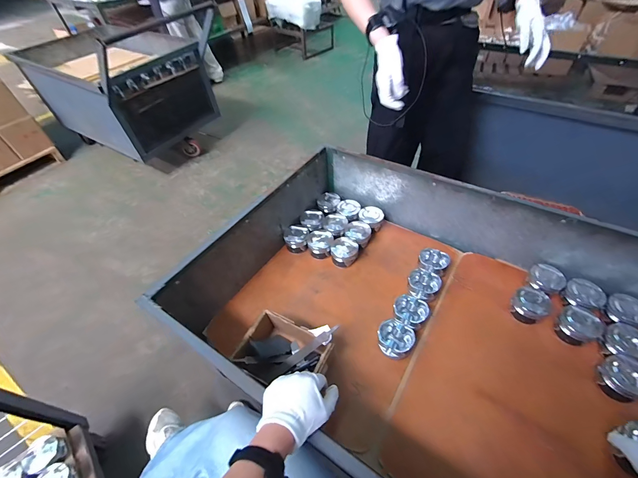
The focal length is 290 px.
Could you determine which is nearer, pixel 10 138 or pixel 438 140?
pixel 438 140

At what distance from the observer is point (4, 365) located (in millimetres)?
1203

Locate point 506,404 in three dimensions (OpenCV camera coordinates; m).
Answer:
(0.410, 0.361, 0.628)

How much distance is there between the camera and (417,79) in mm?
924

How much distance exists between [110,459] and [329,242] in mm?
1018

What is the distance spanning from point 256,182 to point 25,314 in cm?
134.3

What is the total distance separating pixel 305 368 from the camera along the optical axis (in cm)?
65.3

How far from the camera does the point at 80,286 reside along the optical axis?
141.9 cm

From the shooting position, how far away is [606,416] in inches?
23.45

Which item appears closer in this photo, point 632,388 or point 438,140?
point 632,388

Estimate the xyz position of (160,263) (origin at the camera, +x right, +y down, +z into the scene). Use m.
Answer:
(-0.828, 0.129, 1.500)

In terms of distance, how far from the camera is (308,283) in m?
0.86

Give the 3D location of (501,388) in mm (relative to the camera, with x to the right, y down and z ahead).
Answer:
(411, 337, 647)

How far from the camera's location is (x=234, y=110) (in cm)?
256.5

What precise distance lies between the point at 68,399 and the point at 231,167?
4.997 feet

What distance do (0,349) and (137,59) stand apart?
1912 mm

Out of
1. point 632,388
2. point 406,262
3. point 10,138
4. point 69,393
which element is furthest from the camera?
point 10,138

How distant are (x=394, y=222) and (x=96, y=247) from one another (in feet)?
5.24

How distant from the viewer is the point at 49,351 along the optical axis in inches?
47.93

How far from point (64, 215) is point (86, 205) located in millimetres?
145

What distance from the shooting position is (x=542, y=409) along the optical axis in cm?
61.8

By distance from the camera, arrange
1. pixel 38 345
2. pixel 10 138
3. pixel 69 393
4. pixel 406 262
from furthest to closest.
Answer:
pixel 10 138 > pixel 38 345 > pixel 69 393 > pixel 406 262
